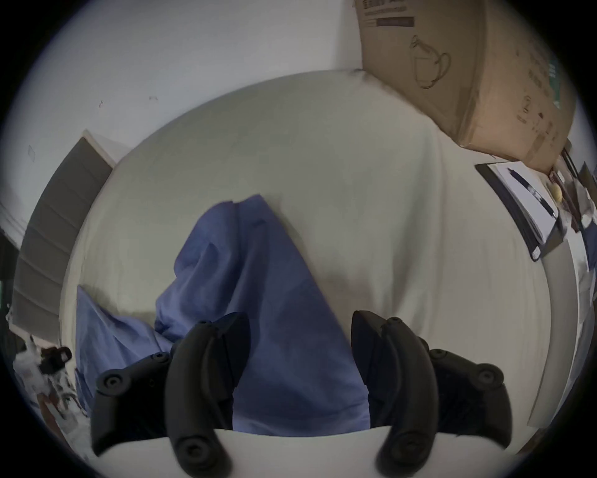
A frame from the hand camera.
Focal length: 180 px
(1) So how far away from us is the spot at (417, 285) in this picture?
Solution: Roughly 115 mm
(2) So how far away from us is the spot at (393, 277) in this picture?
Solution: Roughly 123 mm
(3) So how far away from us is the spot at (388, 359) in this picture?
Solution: Roughly 63 mm
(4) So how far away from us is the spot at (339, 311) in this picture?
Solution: Roughly 121 mm
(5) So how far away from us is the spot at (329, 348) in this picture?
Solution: Roughly 107 mm
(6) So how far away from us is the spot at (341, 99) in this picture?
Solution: Roughly 287 mm
